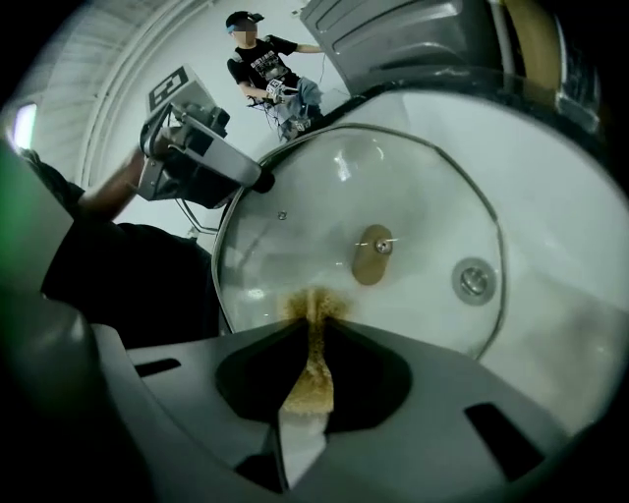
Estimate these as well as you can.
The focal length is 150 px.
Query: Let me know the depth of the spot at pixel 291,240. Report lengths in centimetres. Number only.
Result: 19.9
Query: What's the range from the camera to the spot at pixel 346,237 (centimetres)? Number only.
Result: 18.8
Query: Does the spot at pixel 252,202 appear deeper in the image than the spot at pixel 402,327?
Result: Yes
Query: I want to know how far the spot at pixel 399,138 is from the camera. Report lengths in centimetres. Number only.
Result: 17.5
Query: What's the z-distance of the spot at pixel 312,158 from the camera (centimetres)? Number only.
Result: 19.0
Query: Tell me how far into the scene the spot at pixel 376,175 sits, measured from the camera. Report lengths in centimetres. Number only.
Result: 18.6
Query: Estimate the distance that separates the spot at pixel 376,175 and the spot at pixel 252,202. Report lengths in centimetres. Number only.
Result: 18.3
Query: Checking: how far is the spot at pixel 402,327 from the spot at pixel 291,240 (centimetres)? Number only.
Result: 17.7
